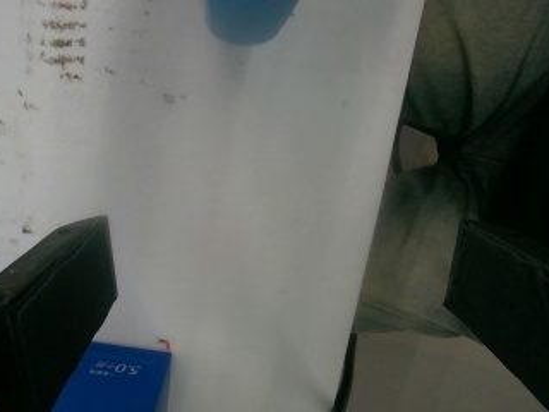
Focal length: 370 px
(1) Estimate the real-world distance between the spot at (156, 165) and the spot at (19, 234). Answer in inches. Digits only.
Solution: 4.6
(2) i need the depth for the spot at (19, 234)
Answer in inches. Digits only.
Solution: 10.3
(3) Compute the norm of the vector from the spot at (331, 57) to the spot at (482, 390). Answer in inches. Digits only.
Solution: 47.5
(4) Can you tell how far the spot at (156, 165) is from the camera? Answer in inches. Digits only.
Solution: 10.3
(5) What is the distance between the camera and the spot at (357, 122)? Answer in inches. Digits only.
Solution: 10.7
